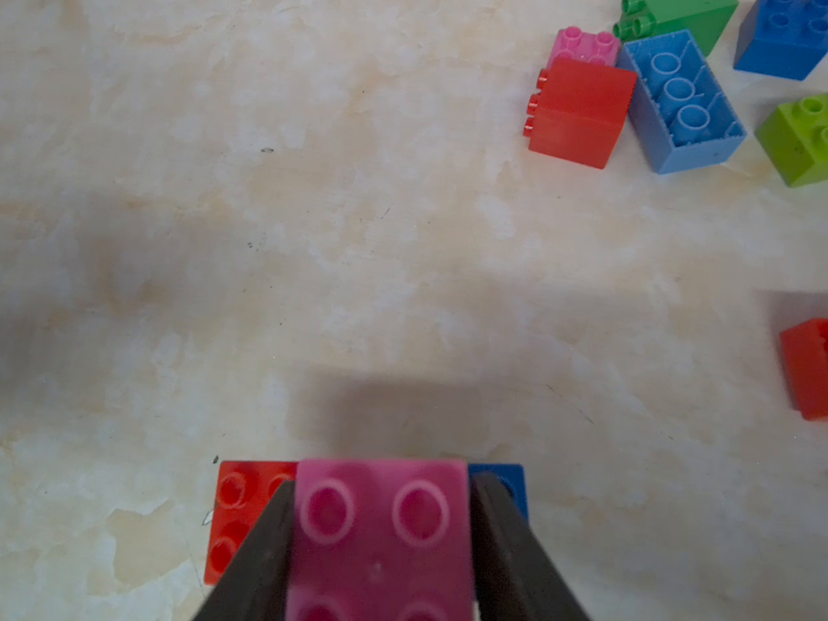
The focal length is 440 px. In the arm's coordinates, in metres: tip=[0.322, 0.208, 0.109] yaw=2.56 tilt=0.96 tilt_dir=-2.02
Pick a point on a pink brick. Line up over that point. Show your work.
Pink brick: at (380, 563)
Spot straight below the gripper: (391, 504)
Offset right in the picture ≈ 0.000 m
Offset up in the picture ≈ -0.009 m
Picture right, in the arm's axes = (cos(yaw), sin(yaw)) = (cos(2.56), sin(2.56)) = (-0.836, 0.549)
Picture up, in the arm's axes = (-sin(yaw), cos(yaw)) = (-0.549, -0.836)
Move = offset right × picture right + offset up × picture up = 0.000 × (-0.836, 0.549) + (-0.009) × (-0.549, -0.836) = (0.005, 0.008) m
Goal = tip + move = (0.322, 0.208) + (0.005, 0.008) = (0.327, 0.216) m
Distance to move = √(0.005² + 0.008²) = 0.009 m
Lined up before the move (within 0.02 m)? 0.009 < 0.02, so yes
